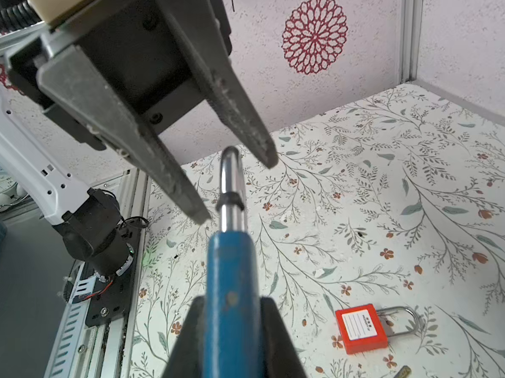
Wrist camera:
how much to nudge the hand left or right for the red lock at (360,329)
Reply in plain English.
Centering the tool tip on the red lock at (360,329) calls for a sideways translation of 14.4 cm to the right.
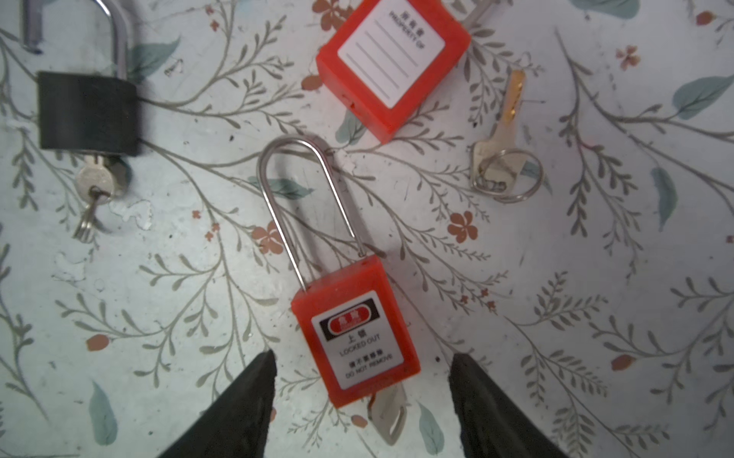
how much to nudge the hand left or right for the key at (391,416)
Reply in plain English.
Centering the tool tip on the key at (391,416) calls for a sideways translation of 1.3 cm to the right.
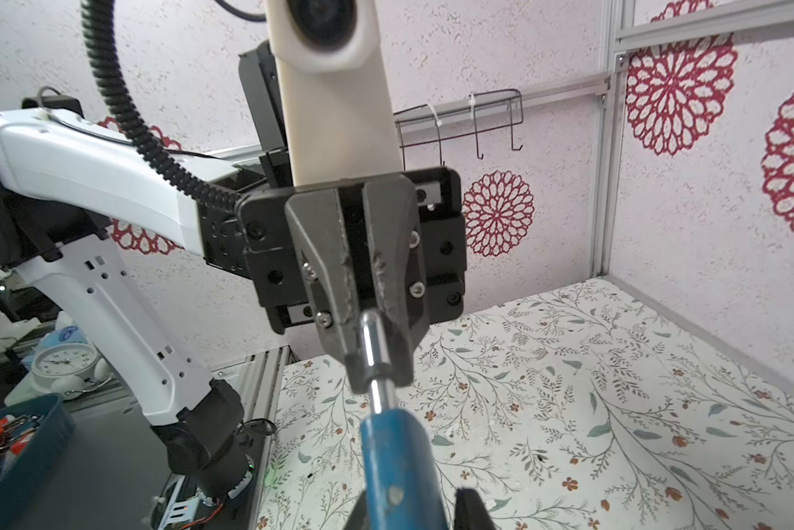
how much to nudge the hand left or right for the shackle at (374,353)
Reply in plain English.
Centering the tool tip on the shackle at (374,353) calls for a sideways translation of 1.0 cm to the left.
